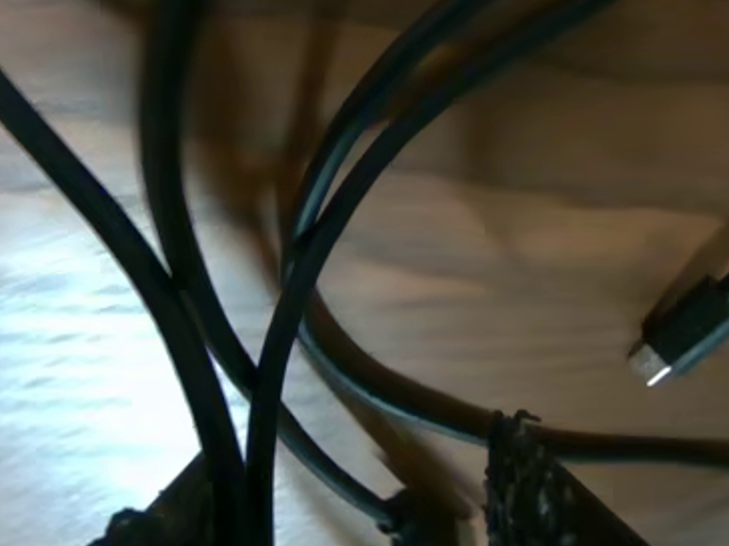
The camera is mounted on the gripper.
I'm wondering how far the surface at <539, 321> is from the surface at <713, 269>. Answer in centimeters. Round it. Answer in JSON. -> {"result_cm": 4}
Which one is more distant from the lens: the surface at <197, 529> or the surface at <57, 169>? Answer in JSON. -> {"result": "surface at <57, 169>"}
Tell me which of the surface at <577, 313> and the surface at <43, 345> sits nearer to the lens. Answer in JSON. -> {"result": "surface at <43, 345>"}
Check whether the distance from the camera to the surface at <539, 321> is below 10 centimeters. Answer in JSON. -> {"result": false}
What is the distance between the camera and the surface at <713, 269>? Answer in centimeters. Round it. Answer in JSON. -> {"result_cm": 15}
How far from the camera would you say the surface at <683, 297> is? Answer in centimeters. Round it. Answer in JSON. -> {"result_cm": 15}
